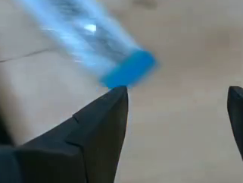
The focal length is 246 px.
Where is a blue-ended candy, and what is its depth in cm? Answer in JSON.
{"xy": [75, 16], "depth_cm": 14.6}
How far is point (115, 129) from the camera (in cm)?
8.5
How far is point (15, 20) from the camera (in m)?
0.148
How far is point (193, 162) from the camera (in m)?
0.168
